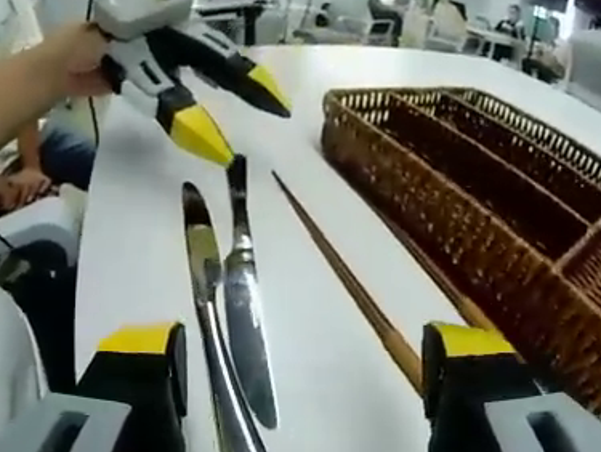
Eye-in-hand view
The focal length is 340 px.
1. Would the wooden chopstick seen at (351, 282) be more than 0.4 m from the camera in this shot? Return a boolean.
False
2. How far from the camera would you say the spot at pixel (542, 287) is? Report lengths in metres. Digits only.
0.136
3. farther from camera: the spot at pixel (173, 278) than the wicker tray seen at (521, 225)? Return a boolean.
False
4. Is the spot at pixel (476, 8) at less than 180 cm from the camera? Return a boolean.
False
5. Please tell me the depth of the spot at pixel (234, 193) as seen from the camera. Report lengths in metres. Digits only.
0.250
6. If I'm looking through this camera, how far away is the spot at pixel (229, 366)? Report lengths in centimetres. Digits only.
14.5
